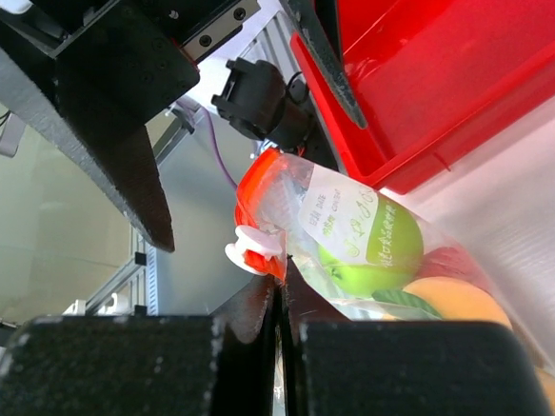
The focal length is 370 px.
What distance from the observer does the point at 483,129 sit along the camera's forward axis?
0.314 meters

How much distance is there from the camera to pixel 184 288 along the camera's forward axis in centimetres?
64.8

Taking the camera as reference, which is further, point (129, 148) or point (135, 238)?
point (135, 238)

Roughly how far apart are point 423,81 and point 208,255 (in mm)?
408

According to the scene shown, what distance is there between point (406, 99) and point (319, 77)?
0.103m

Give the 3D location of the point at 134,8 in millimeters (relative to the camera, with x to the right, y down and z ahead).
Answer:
(-60, -85, 158)

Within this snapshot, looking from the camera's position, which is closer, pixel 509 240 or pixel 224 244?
pixel 509 240

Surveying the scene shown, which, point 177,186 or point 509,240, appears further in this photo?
point 177,186

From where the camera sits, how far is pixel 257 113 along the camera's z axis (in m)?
0.455

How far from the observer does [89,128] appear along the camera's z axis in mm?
156

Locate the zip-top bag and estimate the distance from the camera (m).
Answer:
(339,213), 0.193 m

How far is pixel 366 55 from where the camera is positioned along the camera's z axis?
47.7cm

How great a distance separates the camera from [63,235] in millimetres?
904

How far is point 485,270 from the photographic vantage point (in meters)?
0.316

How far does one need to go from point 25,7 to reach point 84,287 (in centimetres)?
87.0

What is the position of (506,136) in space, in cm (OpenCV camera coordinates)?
(20.6, -6.4, 33.1)

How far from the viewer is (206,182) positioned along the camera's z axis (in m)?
0.685

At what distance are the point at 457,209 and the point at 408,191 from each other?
0.174 feet
